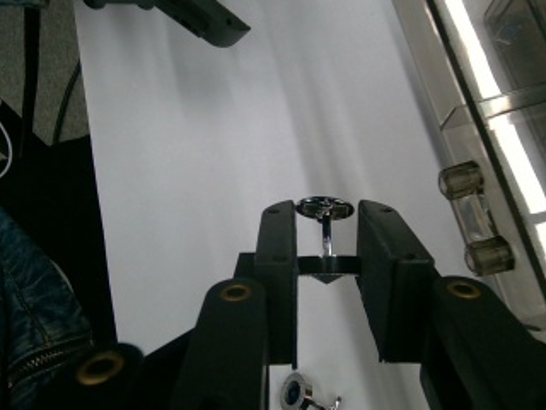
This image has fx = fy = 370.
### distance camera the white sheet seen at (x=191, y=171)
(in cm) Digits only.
21.1

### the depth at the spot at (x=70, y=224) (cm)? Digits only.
31.7

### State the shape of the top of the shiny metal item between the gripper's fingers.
It is round and flat, like a disc.

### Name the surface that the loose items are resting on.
A white sheet, likely paper

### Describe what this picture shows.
A black two-fingered gripper is positioned around a small shiny metal object with a round head, above a white surface with a clear plastic container to the right and denim fabric at the left.

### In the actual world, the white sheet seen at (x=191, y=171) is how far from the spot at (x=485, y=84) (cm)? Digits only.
17.4

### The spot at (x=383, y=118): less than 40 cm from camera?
yes

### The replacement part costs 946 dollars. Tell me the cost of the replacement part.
946 dollars

